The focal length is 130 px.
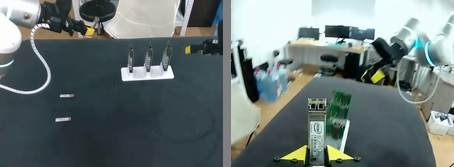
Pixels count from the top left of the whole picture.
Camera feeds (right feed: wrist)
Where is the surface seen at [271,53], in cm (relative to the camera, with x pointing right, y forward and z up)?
(-144.3, 235.1, 67.7)

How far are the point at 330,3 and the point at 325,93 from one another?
297.4 centimetres

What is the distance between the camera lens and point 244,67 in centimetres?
142.7

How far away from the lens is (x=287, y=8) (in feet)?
8.049

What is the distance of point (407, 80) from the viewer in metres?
2.817

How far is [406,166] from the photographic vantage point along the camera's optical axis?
0.325m

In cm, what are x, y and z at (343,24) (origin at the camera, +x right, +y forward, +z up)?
(8.5, 295.5, 145.5)

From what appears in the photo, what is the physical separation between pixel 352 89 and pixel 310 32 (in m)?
2.854

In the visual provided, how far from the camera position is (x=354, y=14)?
9.199 ft

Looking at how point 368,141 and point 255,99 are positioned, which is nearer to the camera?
point 368,141

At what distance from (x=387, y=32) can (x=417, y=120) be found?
2.723 m

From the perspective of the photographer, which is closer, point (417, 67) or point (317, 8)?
point (417, 67)

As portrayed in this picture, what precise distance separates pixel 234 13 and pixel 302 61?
93.70 inches

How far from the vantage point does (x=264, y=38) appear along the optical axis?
6.694 ft

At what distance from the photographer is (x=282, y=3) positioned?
7.372ft

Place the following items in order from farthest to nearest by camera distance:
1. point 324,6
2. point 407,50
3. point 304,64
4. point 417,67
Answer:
point 304,64
point 324,6
point 417,67
point 407,50

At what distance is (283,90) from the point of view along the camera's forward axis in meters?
2.028
